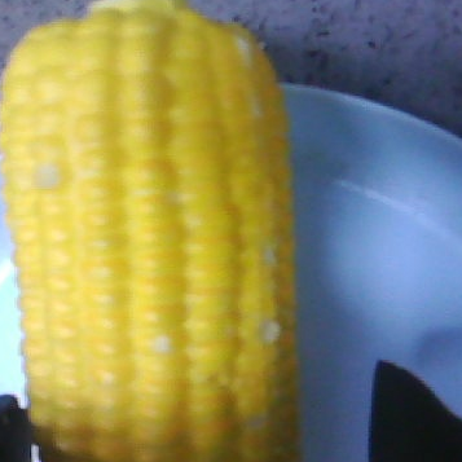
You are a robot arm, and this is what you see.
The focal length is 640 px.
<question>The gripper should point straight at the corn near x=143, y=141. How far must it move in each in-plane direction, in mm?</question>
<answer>Shift 10 millimetres to the left and 54 millimetres up.</answer>
